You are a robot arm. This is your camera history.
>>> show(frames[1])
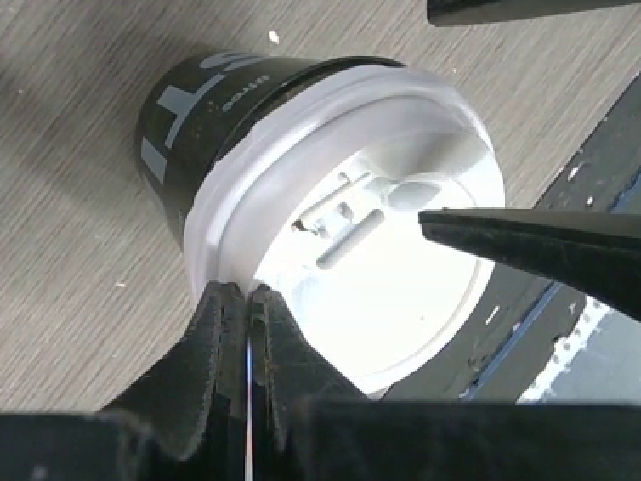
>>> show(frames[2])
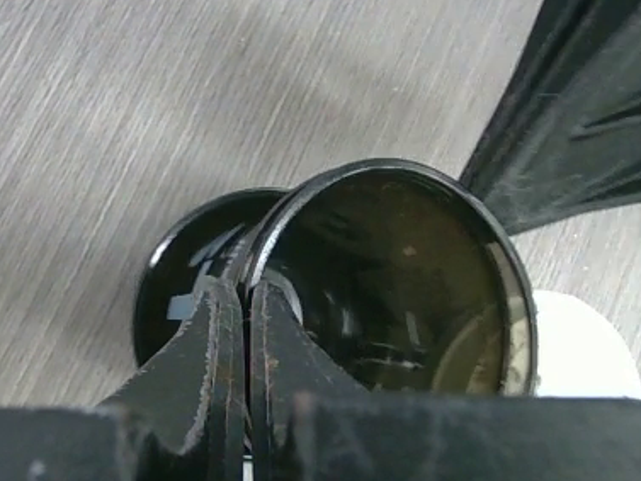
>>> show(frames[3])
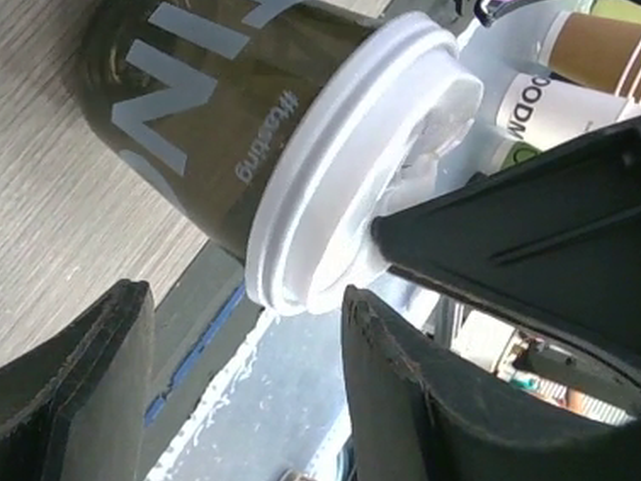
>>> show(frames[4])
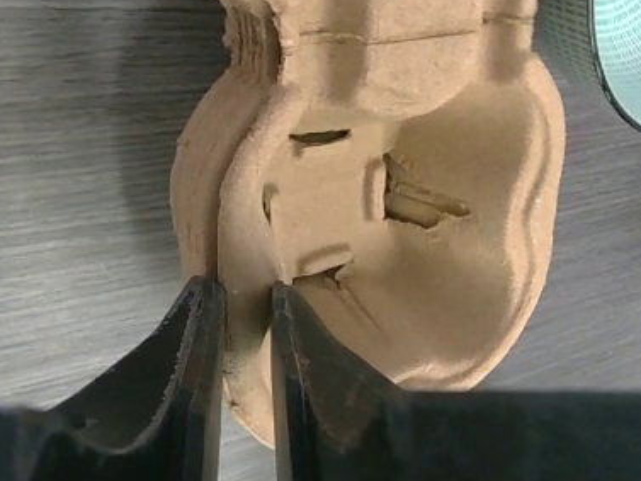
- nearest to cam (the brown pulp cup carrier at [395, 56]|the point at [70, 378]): the brown pulp cup carrier at [395, 56]
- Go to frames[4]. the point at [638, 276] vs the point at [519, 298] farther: the point at [638, 276]
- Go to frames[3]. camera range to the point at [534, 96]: 27 inches
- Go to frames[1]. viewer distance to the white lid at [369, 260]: 7 inches
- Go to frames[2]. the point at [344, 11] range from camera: 13 inches
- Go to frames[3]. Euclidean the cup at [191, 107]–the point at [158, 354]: 8 inches
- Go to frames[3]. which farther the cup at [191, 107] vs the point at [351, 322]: the cup at [191, 107]
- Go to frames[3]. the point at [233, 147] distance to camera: 6 inches
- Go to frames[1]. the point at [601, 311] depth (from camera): 18 inches
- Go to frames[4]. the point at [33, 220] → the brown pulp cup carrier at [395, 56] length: 4 inches
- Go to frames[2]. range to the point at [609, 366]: 10 inches
